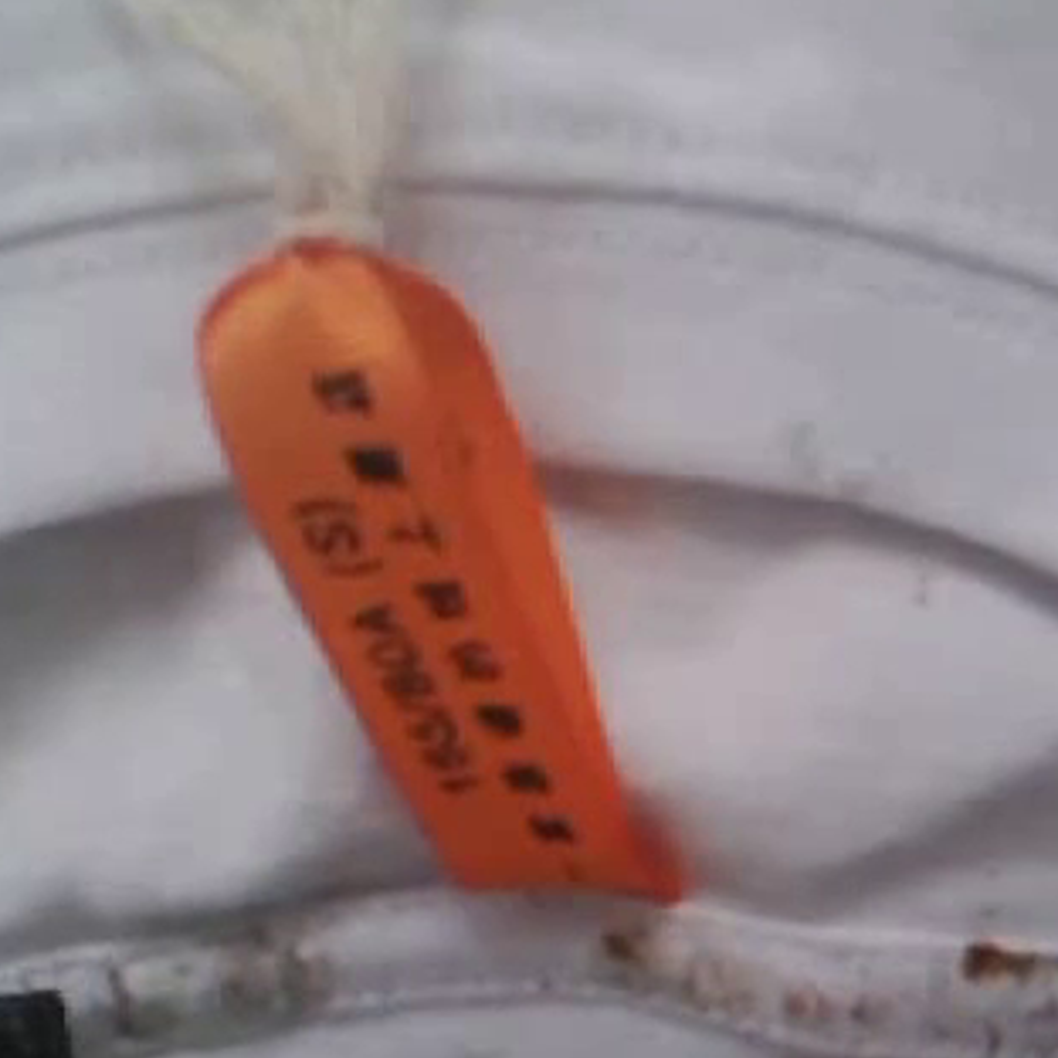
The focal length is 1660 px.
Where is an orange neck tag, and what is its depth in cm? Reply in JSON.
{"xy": [415, 581], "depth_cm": 10.7}
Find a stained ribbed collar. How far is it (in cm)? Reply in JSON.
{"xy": [771, 1019], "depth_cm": 12.9}
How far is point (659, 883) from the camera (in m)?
0.124
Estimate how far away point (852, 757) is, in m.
0.121
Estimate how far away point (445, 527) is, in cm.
10.5
